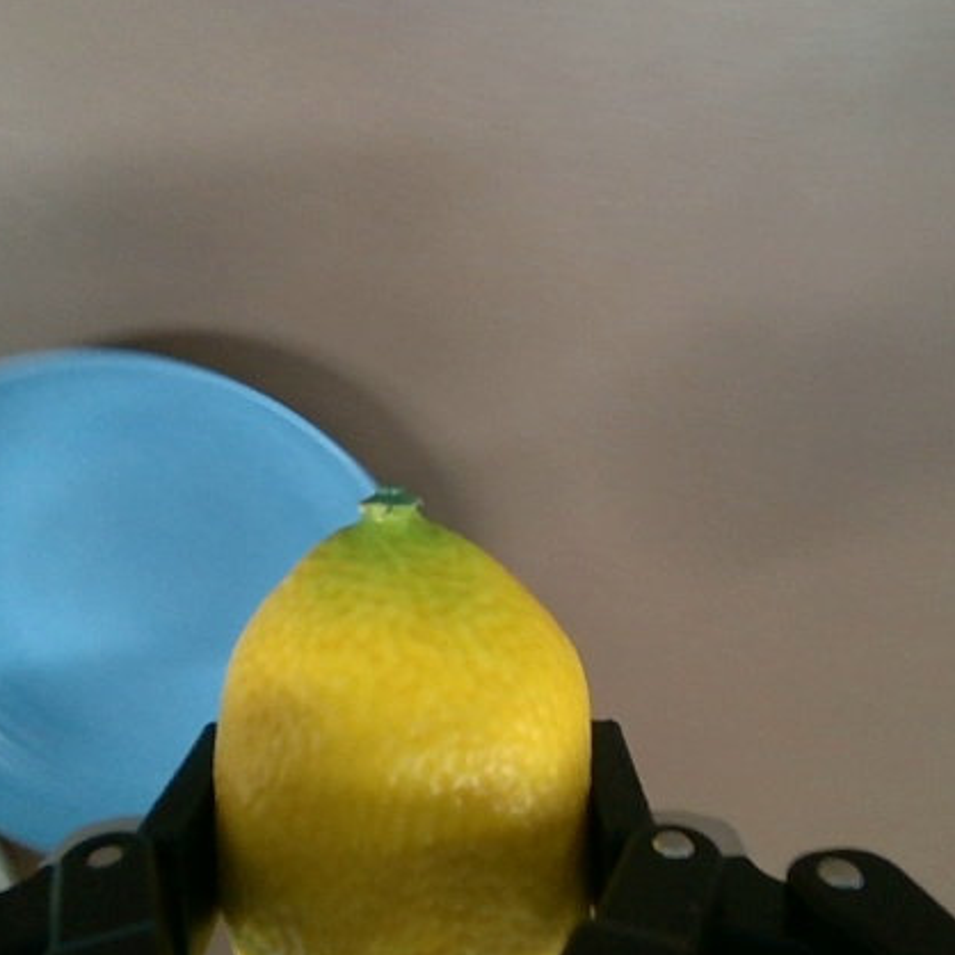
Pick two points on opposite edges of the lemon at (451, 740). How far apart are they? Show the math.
Real span: about 5.6 cm
Edges: (215, 740), (590, 740)
Span in pixels = 590 - 215 = 375 px
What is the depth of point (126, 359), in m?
0.272
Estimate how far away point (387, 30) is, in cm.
25.8
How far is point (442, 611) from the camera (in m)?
0.131
